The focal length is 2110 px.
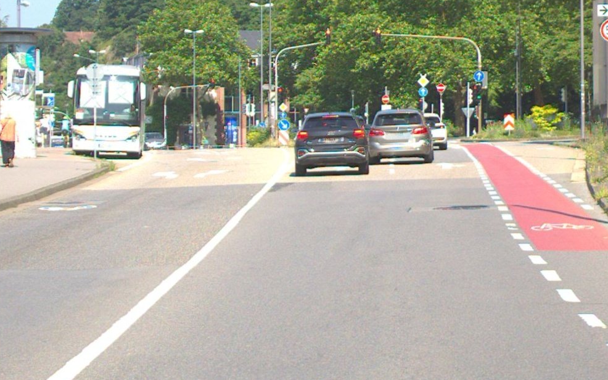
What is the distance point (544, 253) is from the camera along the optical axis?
22.8 m

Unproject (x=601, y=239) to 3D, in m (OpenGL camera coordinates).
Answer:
(3.51, -0.59, -24.81)

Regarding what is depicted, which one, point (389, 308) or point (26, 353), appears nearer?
point (26, 353)

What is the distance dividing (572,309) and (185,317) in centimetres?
307

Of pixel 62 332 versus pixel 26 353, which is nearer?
pixel 26 353

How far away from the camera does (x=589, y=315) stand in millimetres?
16093

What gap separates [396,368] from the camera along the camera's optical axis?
42.6ft

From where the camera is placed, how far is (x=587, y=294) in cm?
1782

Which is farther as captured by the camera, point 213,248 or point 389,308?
point 213,248

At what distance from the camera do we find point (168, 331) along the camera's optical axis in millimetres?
15162

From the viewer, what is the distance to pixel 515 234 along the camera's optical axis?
25.9 metres

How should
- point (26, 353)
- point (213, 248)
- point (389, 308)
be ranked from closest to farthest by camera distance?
point (26, 353), point (389, 308), point (213, 248)

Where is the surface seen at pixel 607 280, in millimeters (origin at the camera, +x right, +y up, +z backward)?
(2763, -820, -19157)

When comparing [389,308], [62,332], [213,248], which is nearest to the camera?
[62,332]

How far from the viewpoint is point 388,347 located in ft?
46.2

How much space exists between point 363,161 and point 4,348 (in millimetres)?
35807

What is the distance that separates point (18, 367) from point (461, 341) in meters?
3.19

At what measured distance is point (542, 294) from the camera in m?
17.8

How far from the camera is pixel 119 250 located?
2468 cm

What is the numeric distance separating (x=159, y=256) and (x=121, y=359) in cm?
1006

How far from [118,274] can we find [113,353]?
6.75 m

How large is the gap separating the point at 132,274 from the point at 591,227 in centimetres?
888

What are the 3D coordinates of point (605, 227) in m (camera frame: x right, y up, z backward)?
(3.89, -0.49, -27.20)
